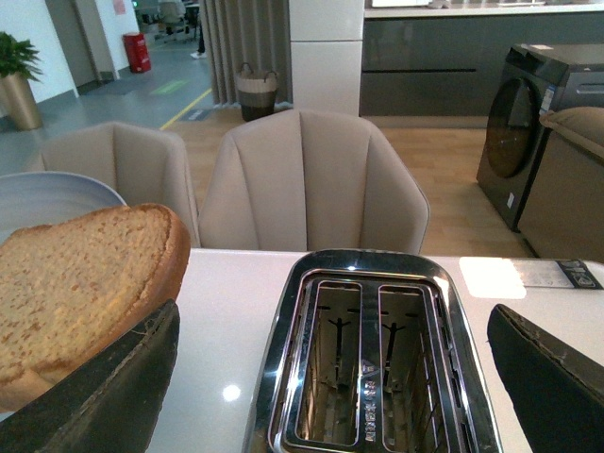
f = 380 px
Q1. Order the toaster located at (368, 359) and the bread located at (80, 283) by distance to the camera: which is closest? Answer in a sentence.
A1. The nearer to the camera, of the toaster located at (368, 359) and the bread located at (80, 283), is the bread.

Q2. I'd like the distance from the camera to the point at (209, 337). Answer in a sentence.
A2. The point at (209, 337) sits 53.8 centimeters from the camera.

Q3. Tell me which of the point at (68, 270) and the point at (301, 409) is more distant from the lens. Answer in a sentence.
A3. From the camera's viewpoint, the farther of the point at (68, 270) and the point at (301, 409) is the point at (301, 409).

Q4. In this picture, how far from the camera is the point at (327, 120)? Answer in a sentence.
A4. The range from the camera to the point at (327, 120) is 85.6 centimeters.

